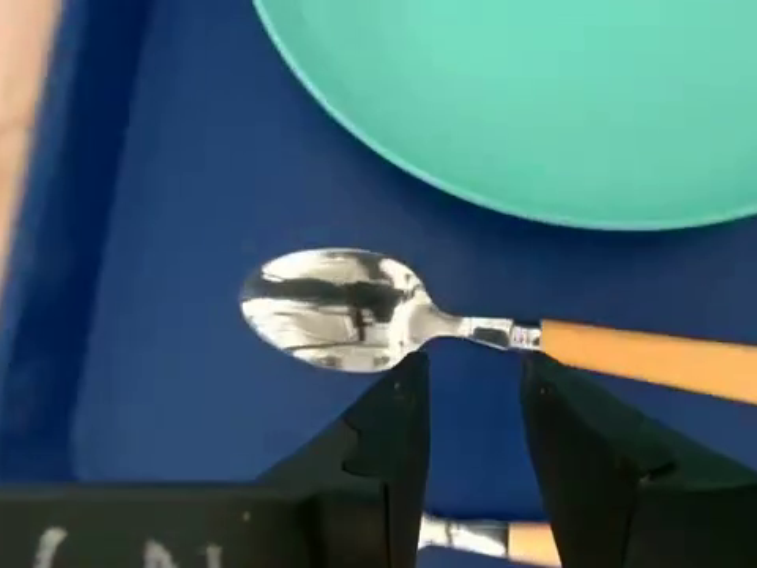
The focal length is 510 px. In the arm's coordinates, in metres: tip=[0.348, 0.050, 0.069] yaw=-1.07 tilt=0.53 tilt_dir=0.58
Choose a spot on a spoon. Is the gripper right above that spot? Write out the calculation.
Spoon: pixel (527, 335)
Spot straight below the gripper: (476, 380)
Error right in the image ≈ 0.018 m
Error up in the image ≈ 0.015 m
Image right, in the arm's axes = (cos(yaw), sin(yaw)) = (cos(-1.07), sin(-1.07)) = (0.480, -0.877)
Image up, in the arm's axes = (-sin(yaw), cos(yaw)) = (0.877, 0.480)
Move = error right × image right + error up × image up = 0.018 × (0.480, -0.877) + 0.015 × (0.877, 0.480) = (0.022, -0.009) m
New position = tip + move = (0.348, 0.050) + (0.022, -0.009) = (0.370, 0.041) m
Distance to move = √(0.022² + (-0.009)²) = 0.024 m
Lined up (within 0.02 m)? 0.024 ≥ 0.02, so no
